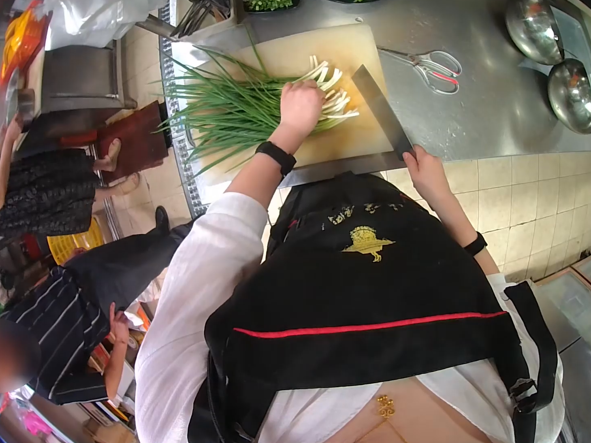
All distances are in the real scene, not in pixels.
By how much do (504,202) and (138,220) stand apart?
92.28 inches

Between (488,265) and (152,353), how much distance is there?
1.564 ft

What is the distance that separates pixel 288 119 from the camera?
15.88 inches

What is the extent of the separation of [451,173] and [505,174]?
1.284 feet

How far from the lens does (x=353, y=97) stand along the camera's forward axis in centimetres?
45.2

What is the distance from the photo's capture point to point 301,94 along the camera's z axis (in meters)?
0.382

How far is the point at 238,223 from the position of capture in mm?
325

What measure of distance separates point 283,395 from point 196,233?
0.231 metres

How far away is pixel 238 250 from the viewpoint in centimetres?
29.9

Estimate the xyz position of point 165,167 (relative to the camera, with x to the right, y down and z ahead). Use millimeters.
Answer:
(-822, -337, 1382)

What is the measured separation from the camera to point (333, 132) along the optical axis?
0.486m

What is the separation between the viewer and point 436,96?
431 millimetres

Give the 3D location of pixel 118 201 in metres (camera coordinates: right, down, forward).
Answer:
(-1.273, -0.137, 1.442)

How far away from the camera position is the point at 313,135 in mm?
491

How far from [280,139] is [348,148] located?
17.2 centimetres

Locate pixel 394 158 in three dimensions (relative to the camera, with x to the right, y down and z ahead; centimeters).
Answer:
(21.4, -13.6, 49.6)

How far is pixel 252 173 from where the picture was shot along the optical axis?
37.0 cm
